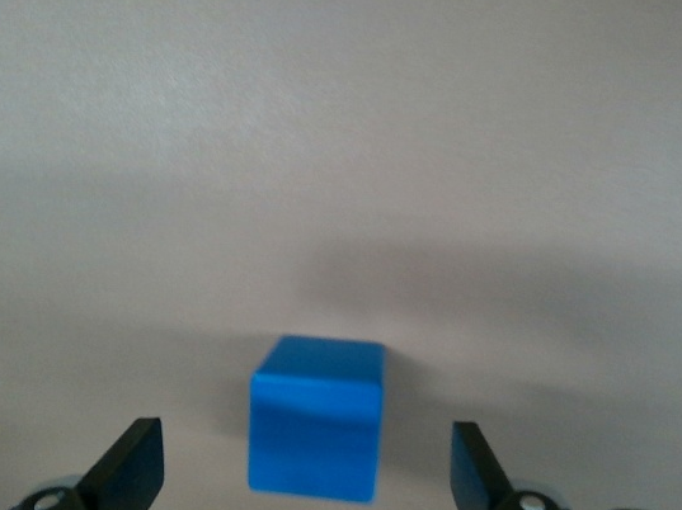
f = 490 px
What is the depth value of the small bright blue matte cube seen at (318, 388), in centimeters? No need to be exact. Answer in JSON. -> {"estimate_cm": 18}
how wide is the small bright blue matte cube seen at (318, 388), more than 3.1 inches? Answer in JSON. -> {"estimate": false}
